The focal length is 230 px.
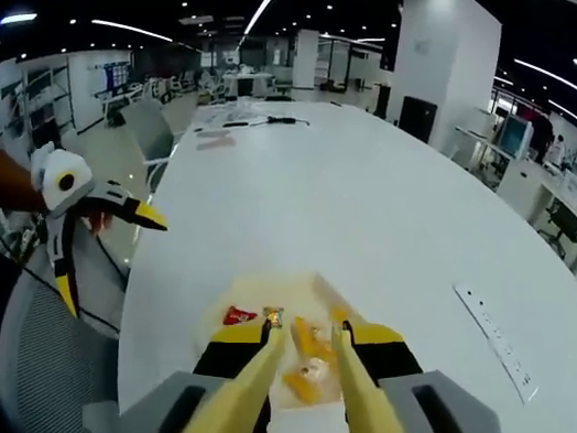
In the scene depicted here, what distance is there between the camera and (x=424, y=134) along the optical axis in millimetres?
2292

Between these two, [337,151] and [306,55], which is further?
[306,55]

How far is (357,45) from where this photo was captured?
16.982 ft

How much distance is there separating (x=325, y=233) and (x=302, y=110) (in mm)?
1147

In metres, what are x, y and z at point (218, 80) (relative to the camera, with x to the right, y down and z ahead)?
(-2.096, -3.887, 5.699)

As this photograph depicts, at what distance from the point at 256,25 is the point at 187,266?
7284mm

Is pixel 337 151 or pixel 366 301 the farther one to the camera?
pixel 337 151

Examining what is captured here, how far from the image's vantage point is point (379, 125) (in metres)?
1.245

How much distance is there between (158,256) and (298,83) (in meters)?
6.643

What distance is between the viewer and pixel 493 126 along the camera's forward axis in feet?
5.241

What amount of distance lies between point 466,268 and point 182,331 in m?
0.541

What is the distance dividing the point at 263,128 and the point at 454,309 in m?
0.992

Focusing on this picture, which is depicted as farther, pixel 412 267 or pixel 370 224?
pixel 370 224

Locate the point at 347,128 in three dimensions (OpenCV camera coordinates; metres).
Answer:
(0.291, -0.448, 1.093)

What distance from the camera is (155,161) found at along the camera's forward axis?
114.5 cm

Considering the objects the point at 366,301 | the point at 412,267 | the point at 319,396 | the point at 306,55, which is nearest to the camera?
the point at 319,396

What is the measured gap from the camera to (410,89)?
243.1 cm

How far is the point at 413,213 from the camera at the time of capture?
1.736 feet

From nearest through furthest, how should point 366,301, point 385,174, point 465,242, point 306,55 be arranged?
point 366,301
point 465,242
point 385,174
point 306,55

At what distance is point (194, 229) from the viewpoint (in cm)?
45.3

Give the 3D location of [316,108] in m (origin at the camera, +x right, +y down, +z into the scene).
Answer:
(0.180, -0.739, 1.464)

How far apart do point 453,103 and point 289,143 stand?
2466 millimetres

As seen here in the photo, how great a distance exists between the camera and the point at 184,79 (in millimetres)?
5661
